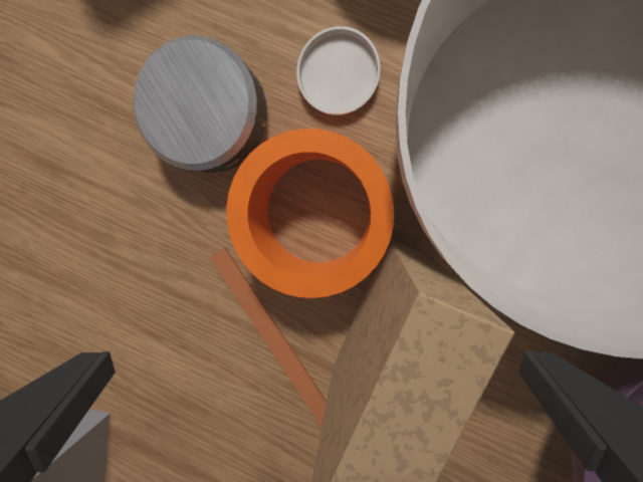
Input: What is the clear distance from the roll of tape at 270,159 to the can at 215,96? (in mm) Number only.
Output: 12
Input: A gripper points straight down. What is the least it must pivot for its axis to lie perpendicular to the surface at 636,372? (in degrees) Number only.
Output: 79
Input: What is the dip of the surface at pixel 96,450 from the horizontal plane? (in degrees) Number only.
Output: 90
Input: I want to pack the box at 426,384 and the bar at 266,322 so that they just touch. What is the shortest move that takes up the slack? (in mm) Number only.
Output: 19
